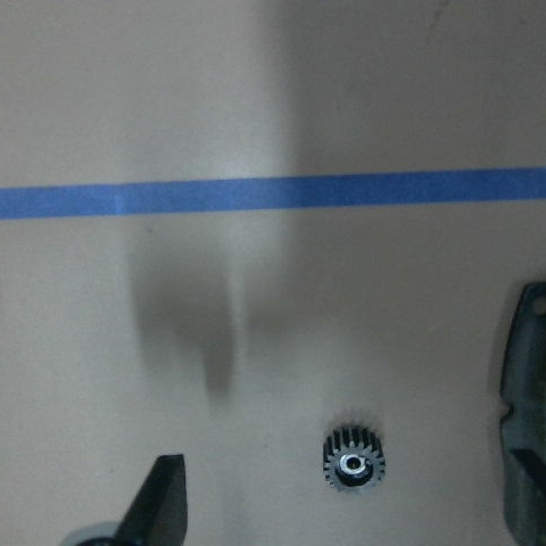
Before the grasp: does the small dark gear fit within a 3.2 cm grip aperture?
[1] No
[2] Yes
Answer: [2]
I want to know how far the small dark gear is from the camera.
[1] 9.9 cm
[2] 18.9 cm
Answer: [2]
